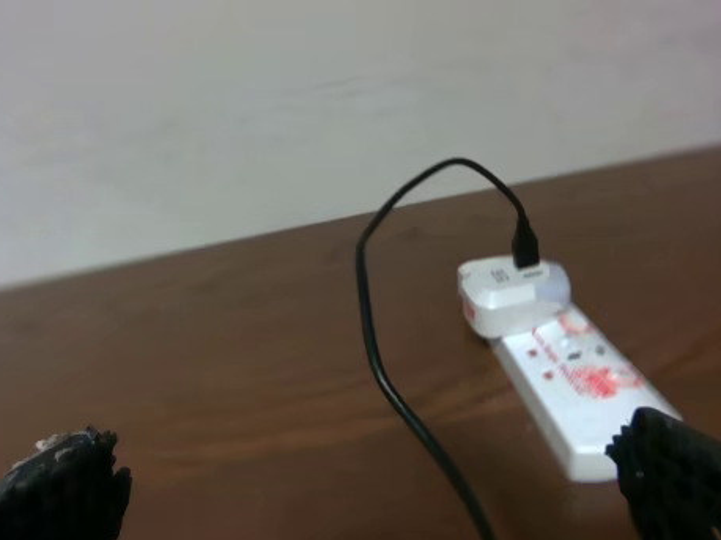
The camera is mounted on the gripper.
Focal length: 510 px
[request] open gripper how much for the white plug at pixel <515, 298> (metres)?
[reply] 0.068 metres
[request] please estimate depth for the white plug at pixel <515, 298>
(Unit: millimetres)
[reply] 329 millimetres
